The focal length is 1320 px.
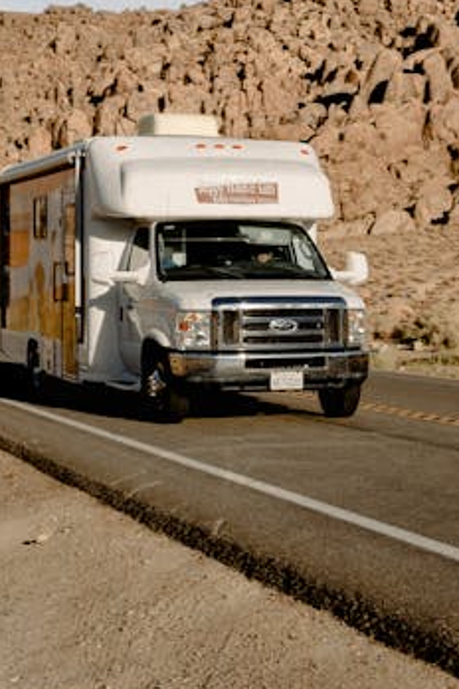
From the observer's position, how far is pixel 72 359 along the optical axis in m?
15.3

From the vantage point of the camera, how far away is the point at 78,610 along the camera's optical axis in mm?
6804

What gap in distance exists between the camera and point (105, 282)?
48.3 feet

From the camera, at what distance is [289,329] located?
1349 cm

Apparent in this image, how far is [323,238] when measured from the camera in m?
64.8

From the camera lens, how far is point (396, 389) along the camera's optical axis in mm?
19325

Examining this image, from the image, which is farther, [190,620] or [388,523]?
[388,523]

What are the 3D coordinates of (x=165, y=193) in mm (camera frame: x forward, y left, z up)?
(14212, 689, 1623)

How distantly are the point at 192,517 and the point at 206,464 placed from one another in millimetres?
2246

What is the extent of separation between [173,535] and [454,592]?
2.28m

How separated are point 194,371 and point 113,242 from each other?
7.33 feet

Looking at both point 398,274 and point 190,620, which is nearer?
point 190,620

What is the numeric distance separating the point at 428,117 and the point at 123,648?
68.5m

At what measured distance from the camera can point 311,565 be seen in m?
7.45

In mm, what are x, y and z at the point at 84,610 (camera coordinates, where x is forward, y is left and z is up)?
(6797, 719, -1321)

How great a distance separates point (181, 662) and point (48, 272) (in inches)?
429

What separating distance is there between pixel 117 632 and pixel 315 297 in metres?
7.60

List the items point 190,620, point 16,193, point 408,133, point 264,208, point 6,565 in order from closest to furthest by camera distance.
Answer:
point 190,620, point 6,565, point 264,208, point 16,193, point 408,133

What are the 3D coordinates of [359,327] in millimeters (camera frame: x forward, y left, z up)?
(13920, -1364, 176)

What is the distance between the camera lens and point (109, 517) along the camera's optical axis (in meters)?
9.15

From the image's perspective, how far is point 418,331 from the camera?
1385 inches

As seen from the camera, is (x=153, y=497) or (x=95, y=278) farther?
(x=95, y=278)

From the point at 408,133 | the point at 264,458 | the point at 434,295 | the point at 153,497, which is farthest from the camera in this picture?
the point at 408,133
